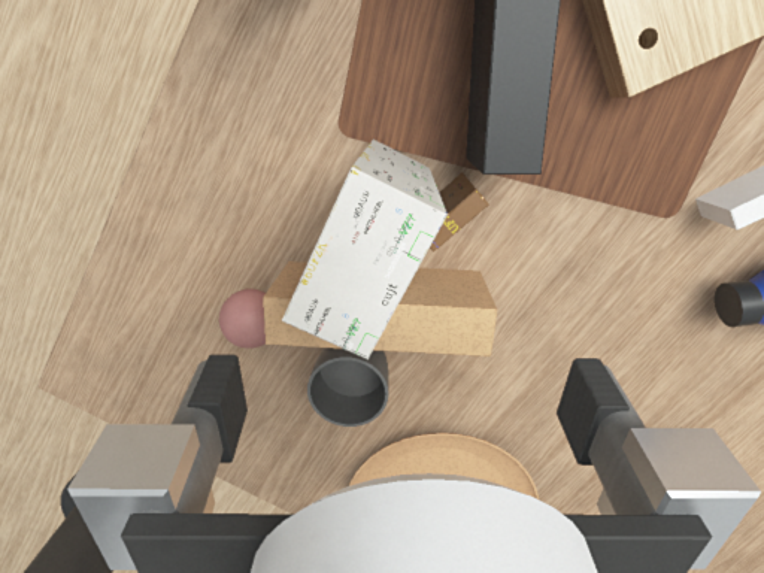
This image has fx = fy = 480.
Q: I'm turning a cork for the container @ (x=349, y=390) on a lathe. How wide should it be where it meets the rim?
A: about 5.4 cm
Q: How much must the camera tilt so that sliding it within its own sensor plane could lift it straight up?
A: about 69°
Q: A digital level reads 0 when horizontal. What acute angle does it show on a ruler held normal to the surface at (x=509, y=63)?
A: about 90°
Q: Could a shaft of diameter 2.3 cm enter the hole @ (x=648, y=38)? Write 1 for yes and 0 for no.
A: 0
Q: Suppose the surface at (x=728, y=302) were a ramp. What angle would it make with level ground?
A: about 90°
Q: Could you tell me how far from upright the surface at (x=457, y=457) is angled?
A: about 89°
